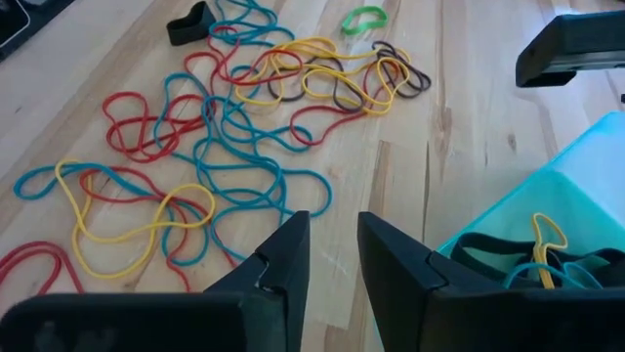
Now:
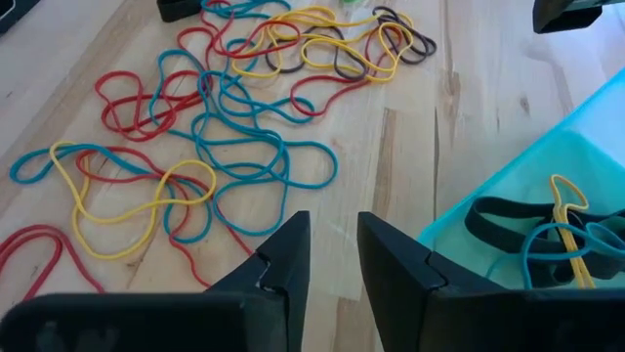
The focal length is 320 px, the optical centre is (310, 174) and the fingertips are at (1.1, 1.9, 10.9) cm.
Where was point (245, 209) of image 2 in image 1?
[242, 234]
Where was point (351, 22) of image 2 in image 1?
[351, 55]
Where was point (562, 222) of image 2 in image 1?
[541, 262]
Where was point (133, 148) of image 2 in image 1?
[136, 168]
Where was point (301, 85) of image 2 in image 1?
[300, 114]
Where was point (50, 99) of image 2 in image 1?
[57, 116]
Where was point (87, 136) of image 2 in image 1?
[92, 154]
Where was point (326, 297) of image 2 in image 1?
[315, 324]
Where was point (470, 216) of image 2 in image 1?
[455, 251]
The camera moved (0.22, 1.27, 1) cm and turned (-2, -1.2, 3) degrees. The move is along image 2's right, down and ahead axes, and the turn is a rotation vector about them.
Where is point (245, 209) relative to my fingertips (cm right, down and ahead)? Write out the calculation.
Same point in image 1: (242, 234)
Lens distortion: small
With the camera's turn undone = (242, 234) rotated by (2, 1.2, -3) degrees = (252, 226)
Disparity in y = 226 − 209 = 17 px
Pixels from centre = 226 − 174 = 52 px
Depth = (focal length × move down − pixels from centre × move ahead) / disparity = (320 × 1.27 − 52 × 1) / 17 = (406.4 − 52) / 17 = 354.4 / 17 = 20.8 cm
Right of the camera = (x − centre x) × depth / focal length = (245 − 310) × 20.8 / 320 = -4.2 cm
Down from the camera = (y − centre y) × depth / focal length = (209 − 174) × 20.8 / 320 = 2.3 cm
From the fingertips = (right, down, depth) − fingertips = (-4.2, 2.3, 20.8) − (1.1, 1.9, 10.9) = (-5.3, 0.4, 9.9) cm
Between the fingers? no
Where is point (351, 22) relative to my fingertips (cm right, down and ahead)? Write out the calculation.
Same point in image 1: (351, 55)
Lens distortion: small
With the camera's turn undone = (351, 55) rotated by (2, 1.2, -3) degrees = (352, 40)
Disparity in y = 40 − 22 = 18 px
Pixels from centre = 40 − 174 = -134 px
Depth = (focal length × move down − pixels from centre × move ahead) / disparity = (320 × 1.27 − (-134) × 1) / 18 = (406.4 − (-134)) / 18 = 540.4 / 18 = 30.0 cm
Right of the camera = (x − centre x) × depth / focal length = (351 − 310) × 30.0 / 320 = 3.8 cm
Down from the camera = (y − centre y) × depth / focal length = (22 − 174) × 30.0 / 320 = -14.2 cm
From the fingertips = (right, down, depth) − fingertips = (3.8, -14.2, 30.0) − (1.1, 1.9, 10.9) = (2.7, -16.1, 19.1) cm
Between the fingers? no
